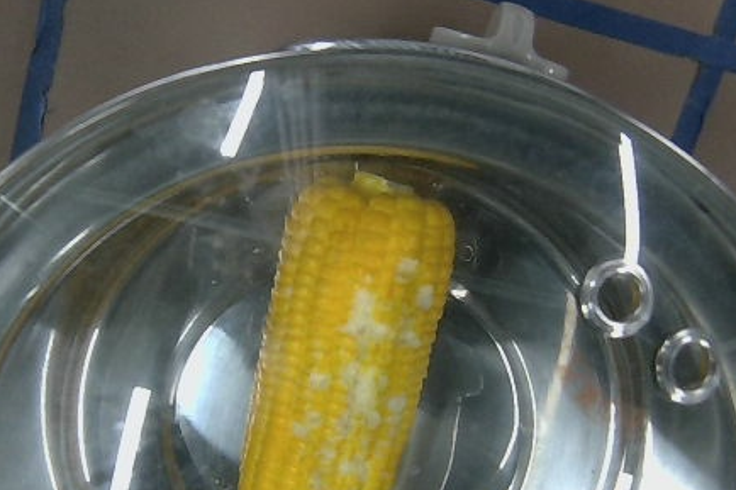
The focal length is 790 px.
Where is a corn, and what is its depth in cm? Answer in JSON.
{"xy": [363, 272], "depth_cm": 21.7}
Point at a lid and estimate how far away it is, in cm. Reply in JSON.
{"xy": [631, 419], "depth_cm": 25.1}
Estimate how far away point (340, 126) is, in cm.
18.0
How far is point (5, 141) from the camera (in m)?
0.302
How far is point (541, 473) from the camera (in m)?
0.284
